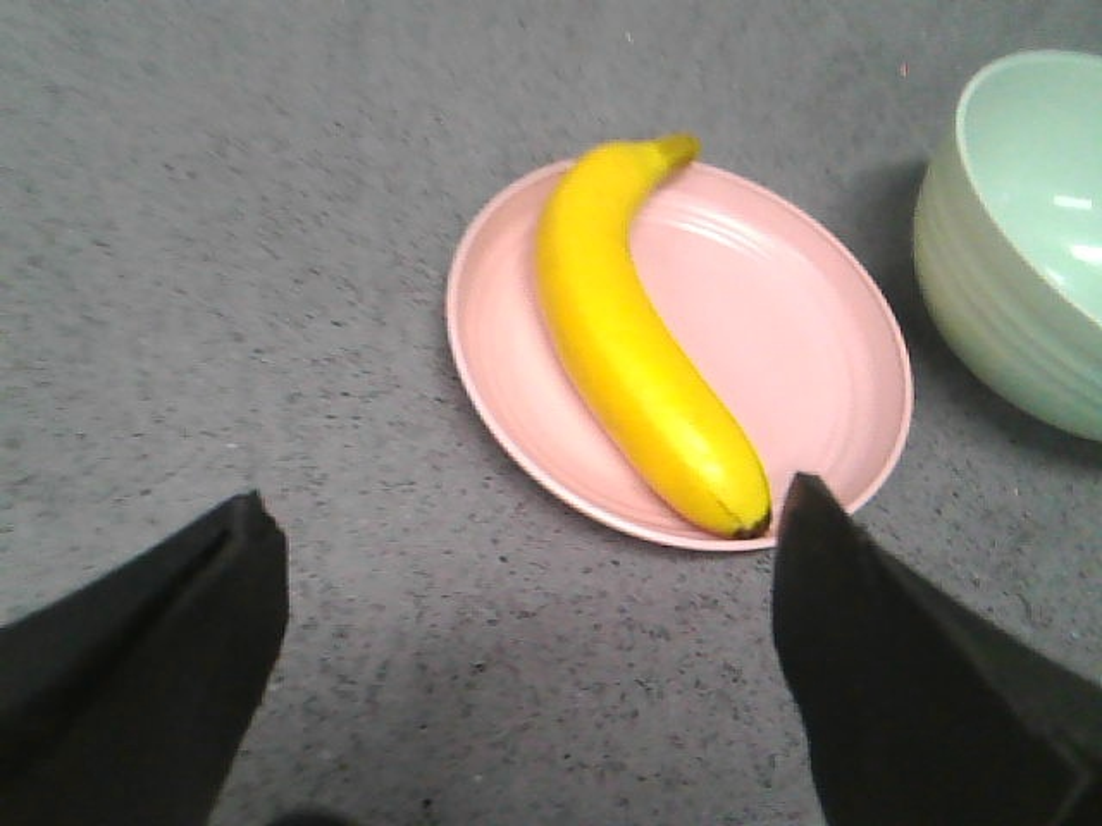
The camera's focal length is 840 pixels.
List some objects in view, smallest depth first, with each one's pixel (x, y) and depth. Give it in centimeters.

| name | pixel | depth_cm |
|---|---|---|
| yellow banana | [606, 332] | 31.7 |
| pink plate | [773, 312] | 38.8 |
| light green bowl | [1008, 219] | 43.9 |

